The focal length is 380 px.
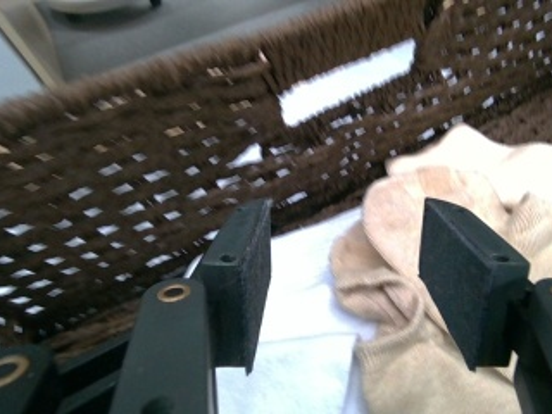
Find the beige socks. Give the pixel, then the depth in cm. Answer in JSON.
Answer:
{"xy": [549, 242], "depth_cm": 16.3}

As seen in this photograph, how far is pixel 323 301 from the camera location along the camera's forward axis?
164 millimetres

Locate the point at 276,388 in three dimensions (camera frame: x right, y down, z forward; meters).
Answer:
(0.001, 0.072, 0.147)

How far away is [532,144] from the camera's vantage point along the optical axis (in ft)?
0.70

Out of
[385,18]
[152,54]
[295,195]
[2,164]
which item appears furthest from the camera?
[152,54]

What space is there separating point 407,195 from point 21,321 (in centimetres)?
19.3

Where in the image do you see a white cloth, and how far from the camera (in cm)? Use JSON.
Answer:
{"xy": [304, 363], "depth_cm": 14.7}

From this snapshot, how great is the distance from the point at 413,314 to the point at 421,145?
0.12 meters

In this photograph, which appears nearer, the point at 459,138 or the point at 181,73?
the point at 181,73

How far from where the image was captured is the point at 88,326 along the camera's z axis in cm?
19.8

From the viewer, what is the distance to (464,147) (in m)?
0.22

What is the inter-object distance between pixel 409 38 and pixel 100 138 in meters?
0.14

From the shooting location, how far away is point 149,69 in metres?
0.13

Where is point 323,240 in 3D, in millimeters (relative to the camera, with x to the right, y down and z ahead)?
(26, 18, 198)

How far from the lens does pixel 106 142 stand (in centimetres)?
14.2

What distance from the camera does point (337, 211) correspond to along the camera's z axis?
0.21m

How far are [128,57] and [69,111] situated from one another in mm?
1518

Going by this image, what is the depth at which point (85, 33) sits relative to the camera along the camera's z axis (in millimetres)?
1590

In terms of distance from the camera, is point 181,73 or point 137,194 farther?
point 137,194
